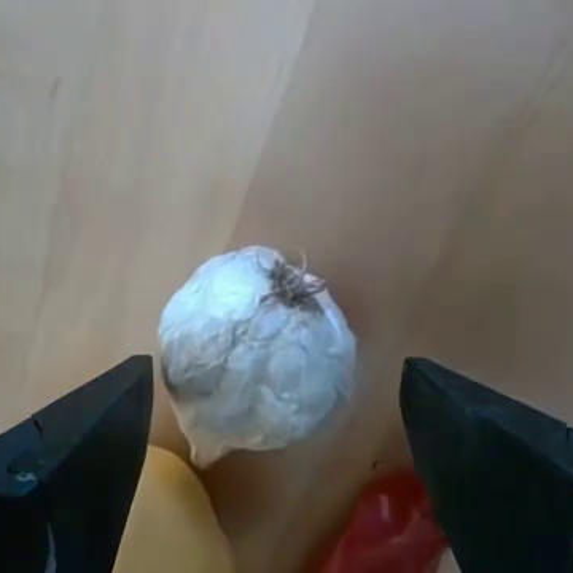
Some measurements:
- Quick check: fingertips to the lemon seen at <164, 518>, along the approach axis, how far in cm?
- 1.1 cm
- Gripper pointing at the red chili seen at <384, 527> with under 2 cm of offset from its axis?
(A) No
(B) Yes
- A
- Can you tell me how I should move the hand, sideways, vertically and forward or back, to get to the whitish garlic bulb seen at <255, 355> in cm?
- left 0.2 cm / up 0.6 cm / back 0.0 cm
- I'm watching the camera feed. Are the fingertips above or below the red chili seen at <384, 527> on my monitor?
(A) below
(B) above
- B
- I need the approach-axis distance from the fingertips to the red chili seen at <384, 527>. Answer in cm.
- 0.9 cm
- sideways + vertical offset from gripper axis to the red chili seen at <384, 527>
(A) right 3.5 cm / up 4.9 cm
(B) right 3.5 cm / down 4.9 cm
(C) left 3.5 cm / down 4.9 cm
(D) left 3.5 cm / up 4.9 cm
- B
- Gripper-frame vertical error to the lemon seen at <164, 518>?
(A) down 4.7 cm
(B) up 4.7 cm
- A
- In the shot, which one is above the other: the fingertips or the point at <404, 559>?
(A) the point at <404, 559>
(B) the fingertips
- B
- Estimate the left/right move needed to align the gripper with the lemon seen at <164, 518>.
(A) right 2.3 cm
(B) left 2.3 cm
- B
